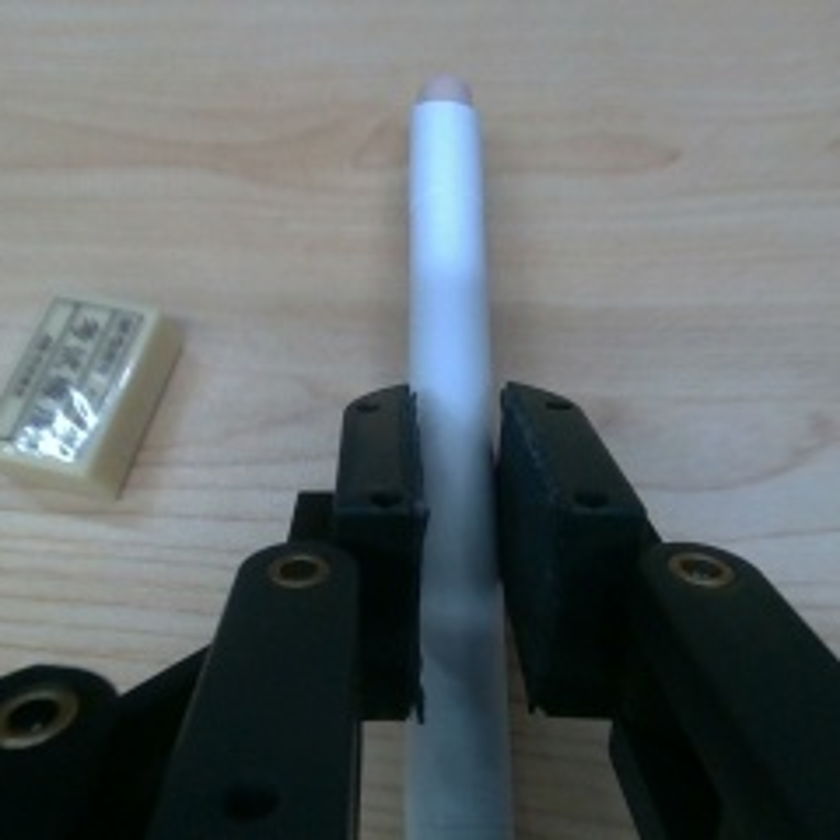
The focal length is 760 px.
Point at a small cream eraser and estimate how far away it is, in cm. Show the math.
Position in the image: (78, 386)
Opposite edges: (47, 472), (116, 307)
Size in the image = sqrt((116 - 47)^2 + (472 - 307)^2) = 179 px
Physical size: about 3.0 cm
Distance from the camera = focal length * physical size / size in the image = 760 * 3.0 / 179 = 12.7 cm
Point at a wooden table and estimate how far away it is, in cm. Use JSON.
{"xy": [775, 211], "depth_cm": 14.1}
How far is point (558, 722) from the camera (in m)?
0.091
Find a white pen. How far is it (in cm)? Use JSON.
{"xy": [449, 264], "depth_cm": 11.7}
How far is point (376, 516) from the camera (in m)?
0.075
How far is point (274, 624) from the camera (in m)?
0.065
